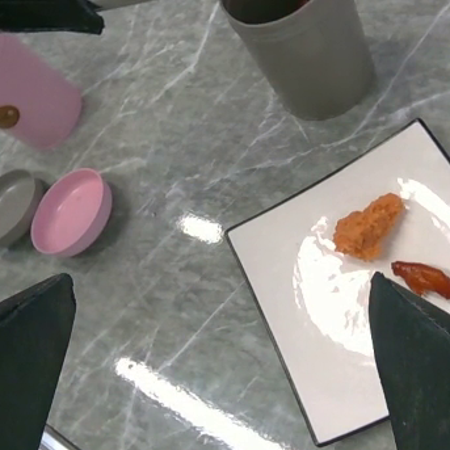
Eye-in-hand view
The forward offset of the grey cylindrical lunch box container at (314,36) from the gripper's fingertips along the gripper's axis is 30.8 cm.
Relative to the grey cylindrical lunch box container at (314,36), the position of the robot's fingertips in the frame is lower.
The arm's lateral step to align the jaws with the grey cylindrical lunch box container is 6.7 cm right.
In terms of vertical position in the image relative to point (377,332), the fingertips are further up.
